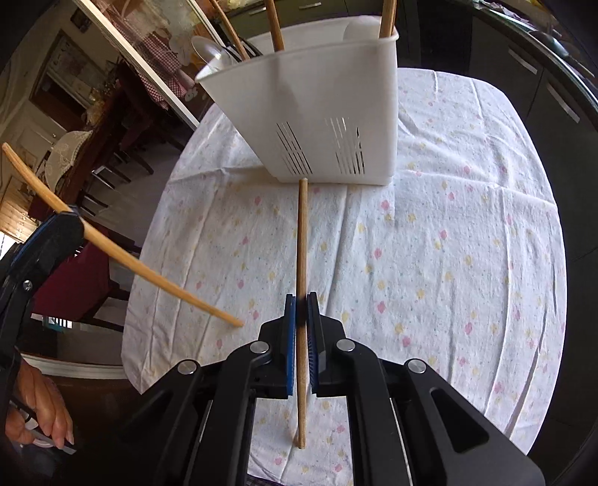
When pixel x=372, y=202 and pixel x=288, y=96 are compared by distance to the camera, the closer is pixel x=288, y=96.
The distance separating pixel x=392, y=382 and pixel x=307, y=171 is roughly 21.0 cm.
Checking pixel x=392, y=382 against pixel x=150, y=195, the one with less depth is pixel x=392, y=382.
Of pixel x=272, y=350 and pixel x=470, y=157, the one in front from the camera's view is pixel x=272, y=350.
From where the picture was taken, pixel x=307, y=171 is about 23.1 cm away.
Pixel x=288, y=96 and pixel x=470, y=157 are 22.1 cm apart.
